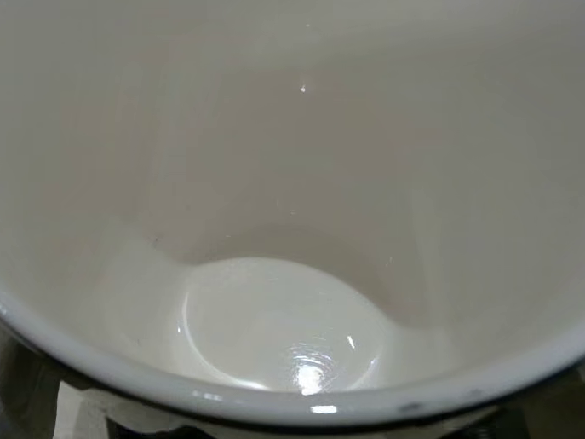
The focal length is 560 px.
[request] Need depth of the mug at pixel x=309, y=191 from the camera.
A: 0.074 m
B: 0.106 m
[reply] B
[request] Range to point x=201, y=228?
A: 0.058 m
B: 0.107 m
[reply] B
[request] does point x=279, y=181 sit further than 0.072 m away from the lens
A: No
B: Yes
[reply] B
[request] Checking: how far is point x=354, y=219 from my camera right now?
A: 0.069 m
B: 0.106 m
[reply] B
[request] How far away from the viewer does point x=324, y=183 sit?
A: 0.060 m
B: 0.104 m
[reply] B
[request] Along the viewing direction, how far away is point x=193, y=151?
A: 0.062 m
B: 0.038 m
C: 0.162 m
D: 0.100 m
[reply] D
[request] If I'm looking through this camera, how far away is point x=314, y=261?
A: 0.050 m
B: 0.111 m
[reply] B
